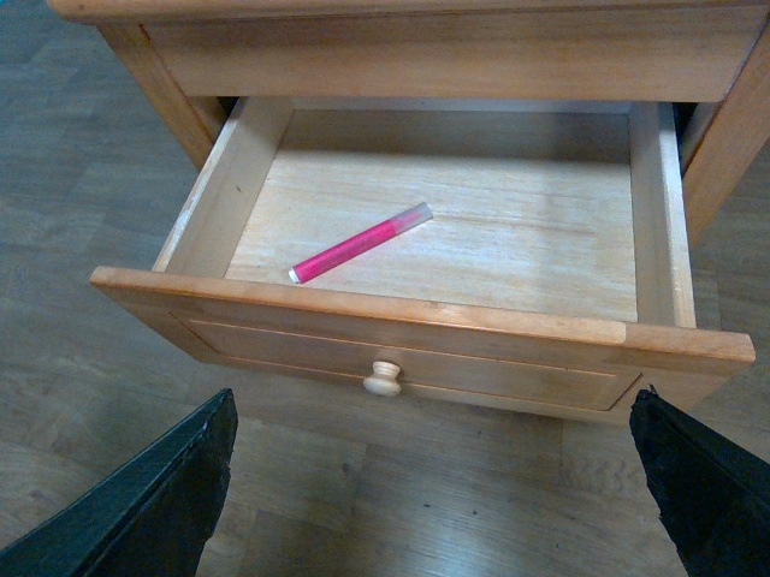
Operator: How far should the end effector advance along its axis to be level with the open drawer at x=421, y=323? Answer in a sentence.
Robot: The open drawer at x=421, y=323 is 136 mm ahead.
Operator: How far should the end effector advance along its axis to be level with the pink marker at x=359, y=244? Answer in a sentence.
Robot: The pink marker at x=359, y=244 is 291 mm ahead.
Operator: lateral offset of the pink marker at x=359, y=244 from the end effector's fingertips. Tell me briefly.
Robot: Should be 31 mm left.
